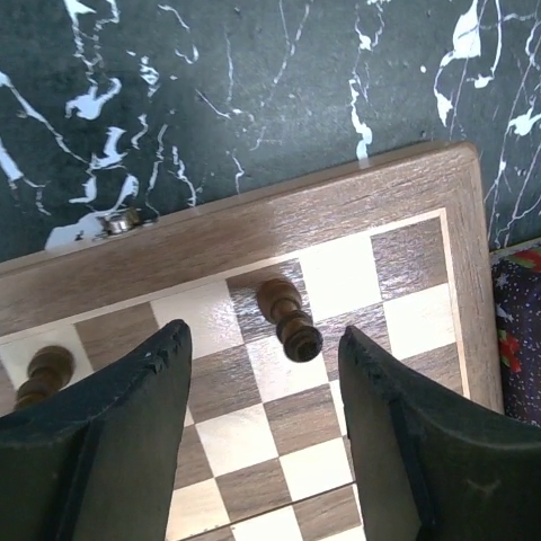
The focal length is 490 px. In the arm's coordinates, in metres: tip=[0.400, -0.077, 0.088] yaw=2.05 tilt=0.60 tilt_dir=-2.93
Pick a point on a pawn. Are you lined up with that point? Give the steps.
Pawn: pixel (277, 295)
Going straight down, the gripper lands at: (242, 284)
Error right in the picture ≈ 0.011 m
Error up in the picture ≈ 0.001 m
Picture right, in the arm's axes = (cos(yaw), sin(yaw)) = (cos(2.05), sin(2.05)) = (-0.461, 0.887)
Picture up, in the arm's axes = (-sin(yaw), cos(yaw)) = (-0.887, -0.461)
Move = error right × picture right + error up × picture up = 0.011 × (-0.461, 0.887) + 0.001 × (-0.887, -0.461) = (-0.006, 0.009) m
New position = tip + move = (0.400, -0.077) + (-0.006, 0.009) = (0.394, -0.068) m
Distance to move = √((-0.006)² + 0.009²) = 0.011 m
Lined up (within 0.02 m)? 0.011 < 0.02, so yes
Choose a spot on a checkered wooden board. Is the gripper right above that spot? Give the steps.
Checkered wooden board: pixel (264, 468)
Going straight down, the gripper lands at: (242, 284)
Error right in the picture ≈ 0.010 m
Error up in the picture ≈ -0.090 m
Picture right, in the arm's axes = (cos(yaw), sin(yaw)) = (cos(2.05), sin(2.05)) = (-0.461, 0.887)
Picture up, in the arm's axes = (-sin(yaw), cos(yaw)) = (-0.887, -0.461)
Move = error right × picture right + error up × picture up = 0.010 × (-0.461, 0.887) + (-0.090) × (-0.887, -0.461) = (0.075, 0.050) m
New position = tip + move = (0.400, -0.077) + (0.075, 0.050) = (0.475, -0.027) m
Distance to move = √(0.075² + 0.050²) = 0.090 m
Lined up (within 0.02 m)? 0.090 ≥ 0.02, so no
